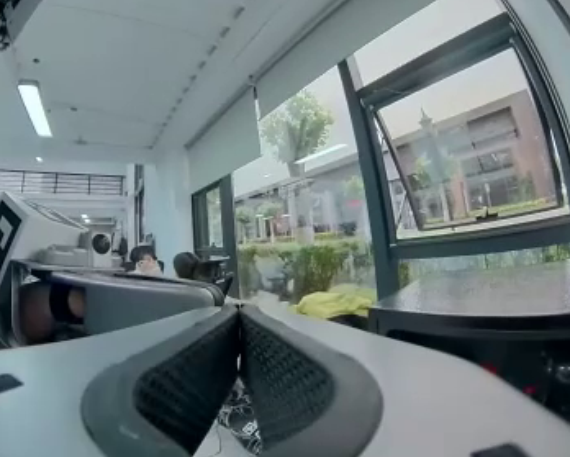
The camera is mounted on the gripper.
**Estimate the camera's range to the point at (294, 12). In metres, please.**
1.29 m.

**At what distance from the camera does the point at (241, 18) appear, in metres?**
1.51 m.

**Not the pixel distance, the real one: how far is the point at (241, 18) from the point at (407, 180), in metres?**
1.72 m.

